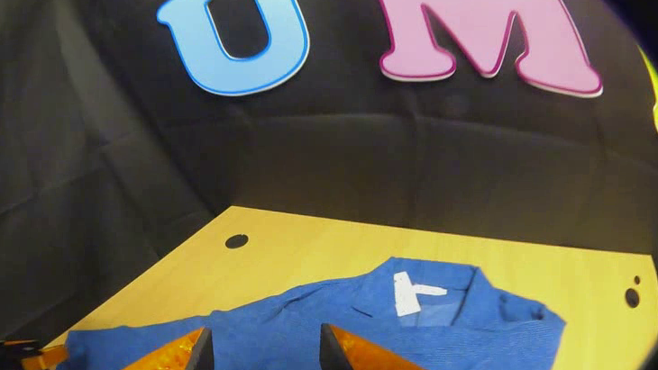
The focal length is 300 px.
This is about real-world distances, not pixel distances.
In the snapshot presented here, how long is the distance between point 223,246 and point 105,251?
0.530 m

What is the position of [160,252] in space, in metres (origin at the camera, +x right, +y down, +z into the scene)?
(-0.563, 0.255, 0.833)

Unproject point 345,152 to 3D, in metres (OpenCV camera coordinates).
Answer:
(0.034, -0.072, 0.567)

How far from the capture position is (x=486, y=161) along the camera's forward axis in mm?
452

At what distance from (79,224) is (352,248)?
2.792 ft

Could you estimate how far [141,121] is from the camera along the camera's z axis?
0.716m

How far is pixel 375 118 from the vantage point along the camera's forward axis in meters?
0.501

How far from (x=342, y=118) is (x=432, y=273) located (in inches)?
13.49

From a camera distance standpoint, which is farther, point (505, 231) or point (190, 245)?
point (190, 245)

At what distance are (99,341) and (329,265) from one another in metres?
0.486

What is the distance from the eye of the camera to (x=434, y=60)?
39.9 cm

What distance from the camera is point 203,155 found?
720mm

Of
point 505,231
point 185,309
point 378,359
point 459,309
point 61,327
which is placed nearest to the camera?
point 378,359

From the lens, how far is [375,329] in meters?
0.355

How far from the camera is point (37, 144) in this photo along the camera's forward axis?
1.726 ft

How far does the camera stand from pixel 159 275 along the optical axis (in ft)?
1.770

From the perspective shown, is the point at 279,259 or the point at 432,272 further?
the point at 279,259

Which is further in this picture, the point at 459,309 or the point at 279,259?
the point at 279,259

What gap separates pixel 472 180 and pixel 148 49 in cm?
78.6

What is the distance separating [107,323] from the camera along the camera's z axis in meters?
0.390

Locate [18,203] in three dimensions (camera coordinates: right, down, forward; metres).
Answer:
(-0.990, 0.028, 0.528)

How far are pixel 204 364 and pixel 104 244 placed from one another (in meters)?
0.949

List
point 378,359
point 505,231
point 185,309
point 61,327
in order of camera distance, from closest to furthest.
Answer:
point 378,359
point 185,309
point 505,231
point 61,327
